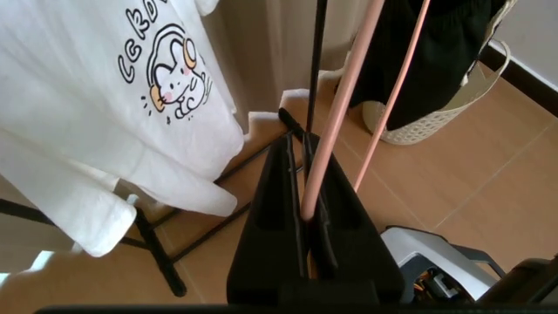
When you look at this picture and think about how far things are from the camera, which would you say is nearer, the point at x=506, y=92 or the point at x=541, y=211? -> The point at x=541, y=211
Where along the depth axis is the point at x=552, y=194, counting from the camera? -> 1099mm
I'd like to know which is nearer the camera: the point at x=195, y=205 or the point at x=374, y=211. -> The point at x=195, y=205
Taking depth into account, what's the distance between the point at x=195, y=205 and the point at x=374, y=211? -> 764mm
